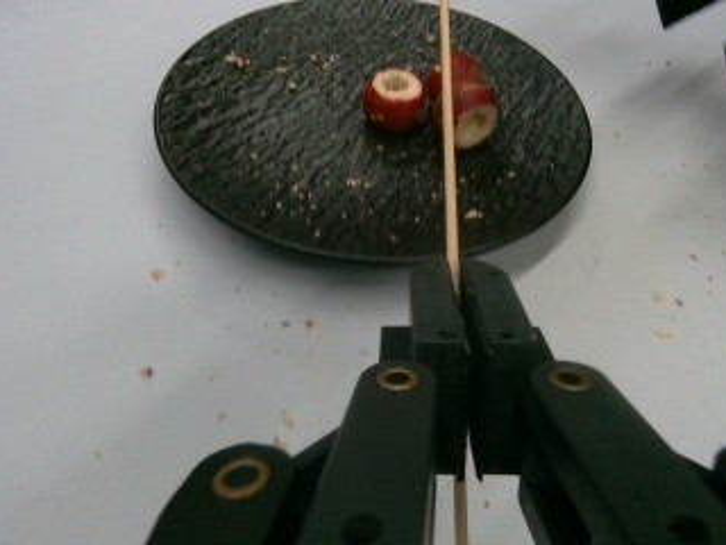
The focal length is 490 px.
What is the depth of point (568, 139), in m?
0.24
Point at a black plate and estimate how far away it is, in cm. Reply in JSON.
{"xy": [327, 187], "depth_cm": 21.7}
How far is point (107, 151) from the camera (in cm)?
23.5
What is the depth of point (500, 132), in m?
0.25
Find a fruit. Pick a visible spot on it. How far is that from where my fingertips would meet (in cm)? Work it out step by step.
Where the fingertips would meet: pixel (446, 305), depth ≈ 11.4 cm
Fruit: pixel (395, 96), depth ≈ 23.4 cm
Forward = object depth - fingertip depth = 23.4 - 11.4 = 12.0 cm
Right of the fingertips ≈ -1.4 cm
Down from the fingertips ≈ -9.1 cm
Distance = sqrt(forward^2 + right^2 + down^2) = sqrt(12.0^2 + (-1.4)^2 + (-9.1)^2) = 15.1 cm
